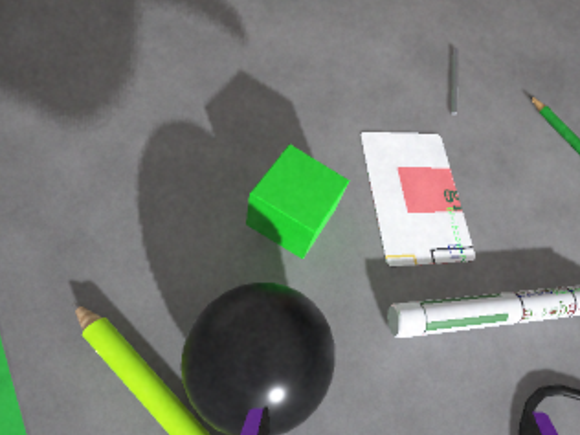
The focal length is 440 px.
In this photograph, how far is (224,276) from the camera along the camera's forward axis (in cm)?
21.1

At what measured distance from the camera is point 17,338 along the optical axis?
190 millimetres

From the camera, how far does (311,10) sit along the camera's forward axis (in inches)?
11.86

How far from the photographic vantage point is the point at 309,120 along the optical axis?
0.259m

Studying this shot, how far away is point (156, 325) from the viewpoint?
19.8 cm

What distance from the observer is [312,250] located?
8.78 inches

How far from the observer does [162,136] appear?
0.789 ft

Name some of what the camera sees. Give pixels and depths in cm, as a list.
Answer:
- pen (155,395): 17.7 cm
- marker (492,309): 20.4 cm
- block (294,200): 19.6 cm
- card (415,199): 24.4 cm
- ball (257,358): 14.2 cm

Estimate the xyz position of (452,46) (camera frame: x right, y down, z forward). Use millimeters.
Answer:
(120, -125, 309)

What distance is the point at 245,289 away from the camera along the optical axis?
163 mm
